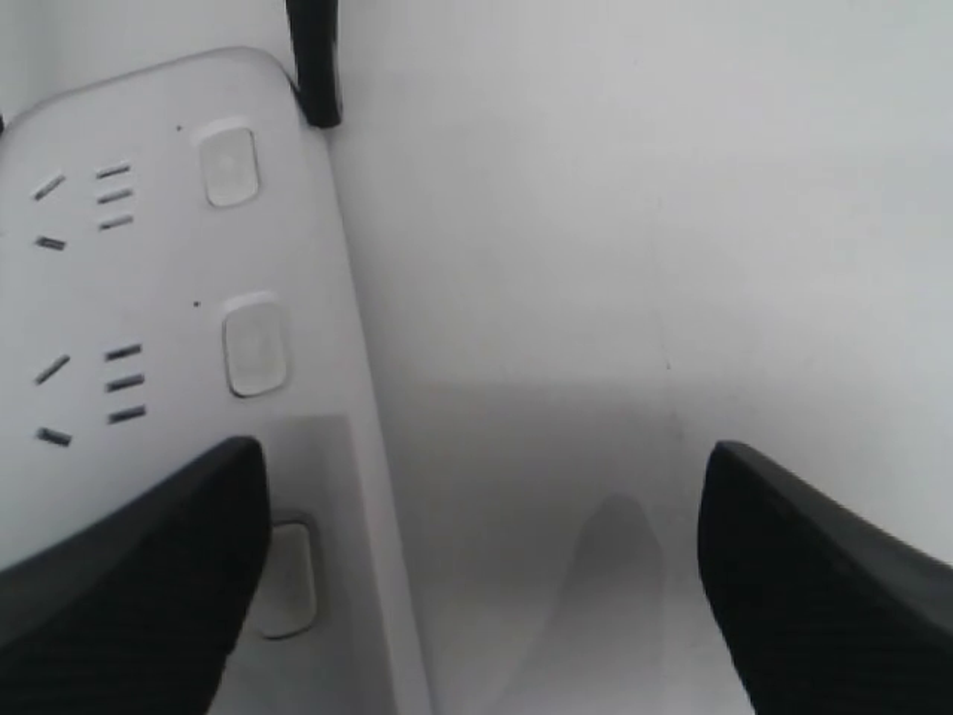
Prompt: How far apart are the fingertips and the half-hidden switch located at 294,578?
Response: around 3.3 cm

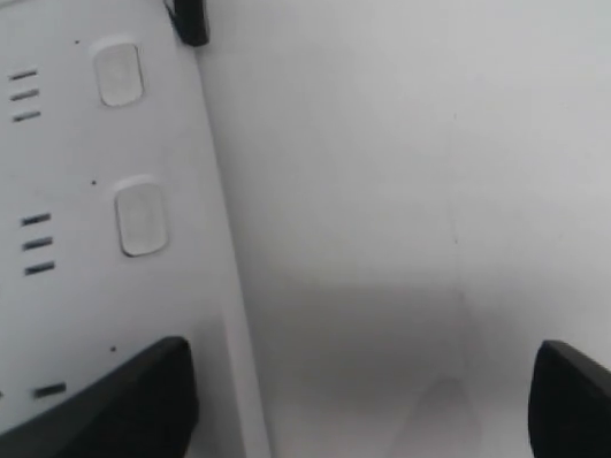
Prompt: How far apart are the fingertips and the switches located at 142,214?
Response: around 6.9 cm

